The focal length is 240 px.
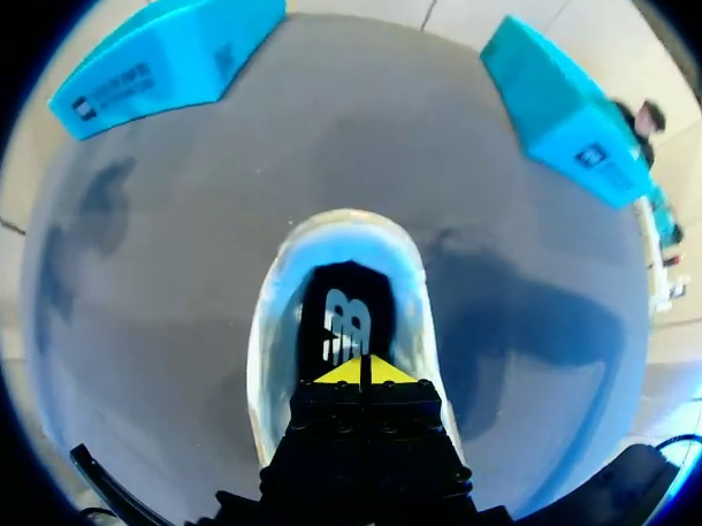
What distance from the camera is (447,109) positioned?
0.248 metres

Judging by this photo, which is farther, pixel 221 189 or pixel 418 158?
pixel 418 158

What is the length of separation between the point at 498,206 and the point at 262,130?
26.2 centimetres

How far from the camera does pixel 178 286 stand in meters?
0.170

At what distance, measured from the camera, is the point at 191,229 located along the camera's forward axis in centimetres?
18.0

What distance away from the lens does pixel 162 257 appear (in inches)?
6.78

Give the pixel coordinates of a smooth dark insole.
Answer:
[350, 313]

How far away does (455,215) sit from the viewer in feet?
0.700

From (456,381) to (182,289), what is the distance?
0.251m

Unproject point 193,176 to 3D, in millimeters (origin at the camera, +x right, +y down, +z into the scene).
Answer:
(-155, -84, 190)

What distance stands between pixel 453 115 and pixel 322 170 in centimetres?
19.2

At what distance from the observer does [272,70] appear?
23.0 centimetres

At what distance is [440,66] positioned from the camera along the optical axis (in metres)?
0.276

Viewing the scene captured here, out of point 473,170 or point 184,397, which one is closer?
point 184,397

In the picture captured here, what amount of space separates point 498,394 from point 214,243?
300 mm

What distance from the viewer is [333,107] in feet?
0.736

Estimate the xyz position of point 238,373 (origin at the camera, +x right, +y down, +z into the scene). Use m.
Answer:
(-0.090, 0.086, 0.163)

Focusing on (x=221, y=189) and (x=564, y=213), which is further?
(x=564, y=213)
